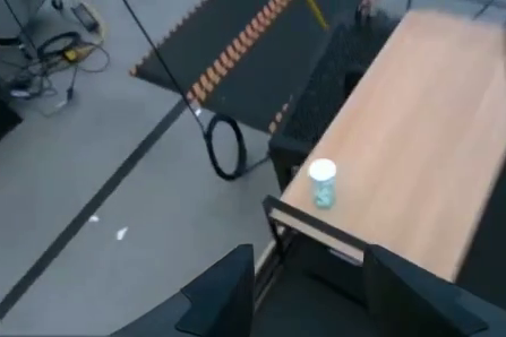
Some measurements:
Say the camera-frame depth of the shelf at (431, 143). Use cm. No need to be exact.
43 cm
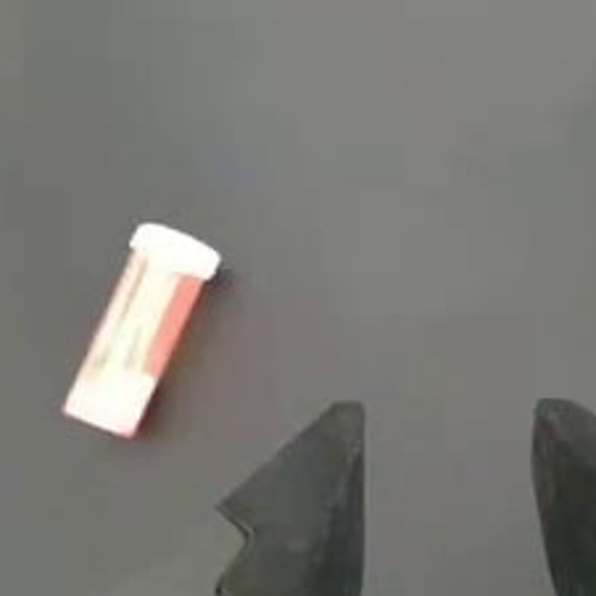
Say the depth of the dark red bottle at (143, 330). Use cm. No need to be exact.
26 cm
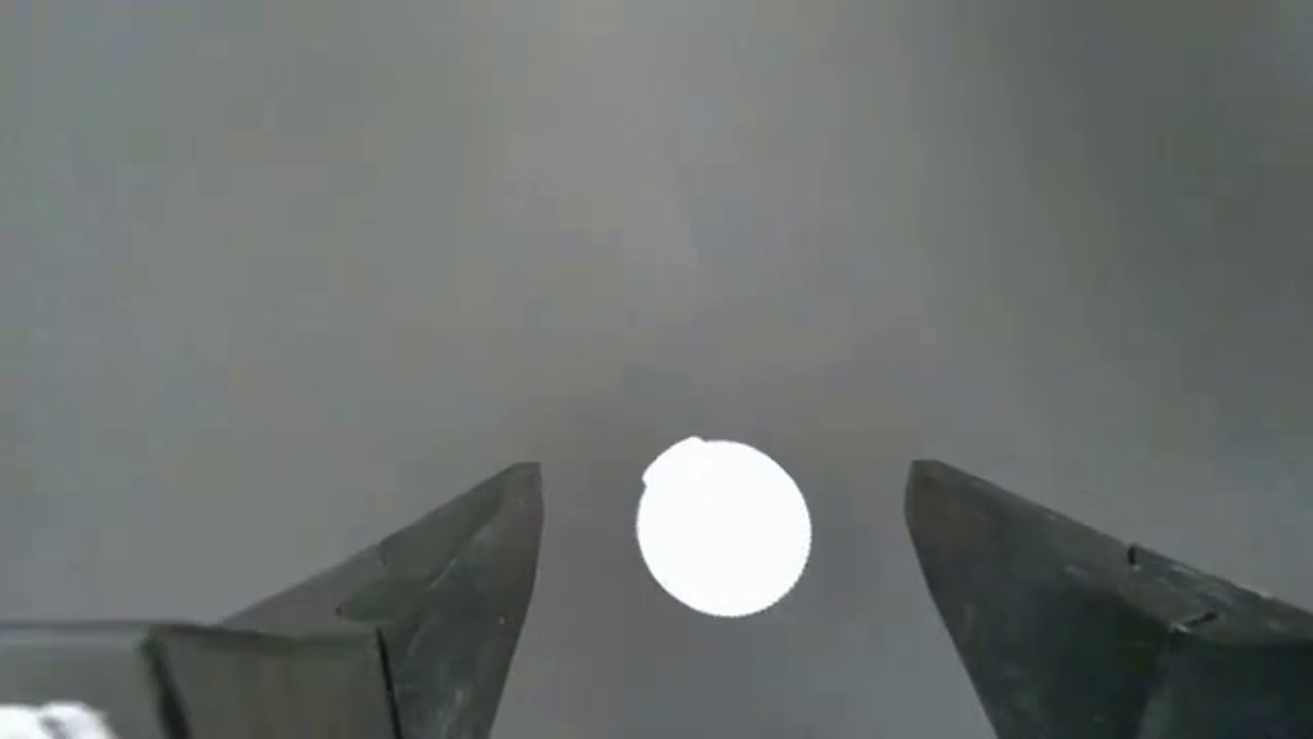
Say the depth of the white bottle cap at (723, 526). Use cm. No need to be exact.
11 cm
